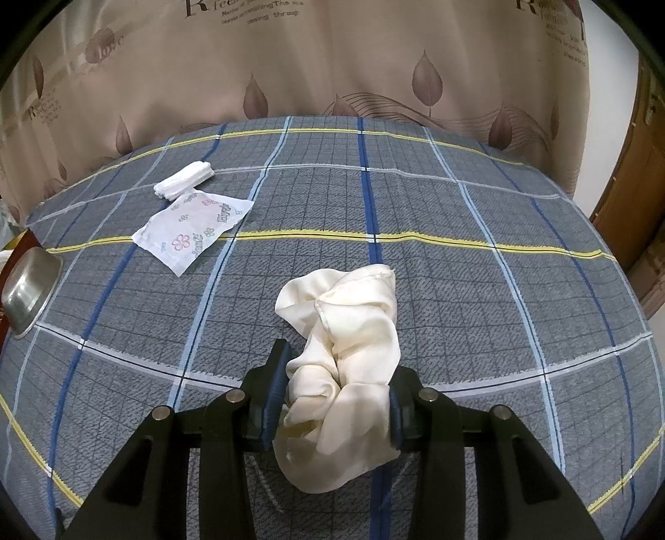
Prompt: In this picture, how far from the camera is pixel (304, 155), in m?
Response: about 0.269 meters

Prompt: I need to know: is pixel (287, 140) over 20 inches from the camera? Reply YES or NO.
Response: NO

